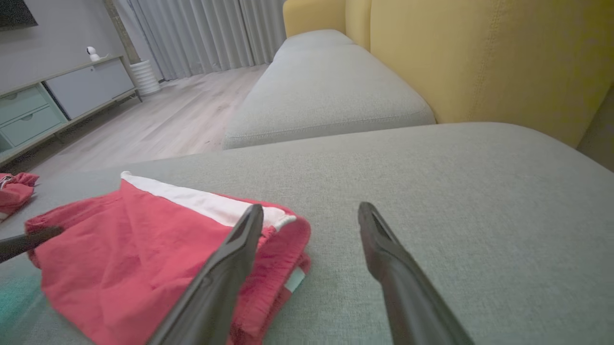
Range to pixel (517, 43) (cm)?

39.9 cm

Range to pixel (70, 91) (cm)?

184.6 cm

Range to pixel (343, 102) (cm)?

59.7 cm

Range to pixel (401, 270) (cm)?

7.2 cm

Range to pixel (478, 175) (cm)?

27.6 cm

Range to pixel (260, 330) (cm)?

16.6 cm

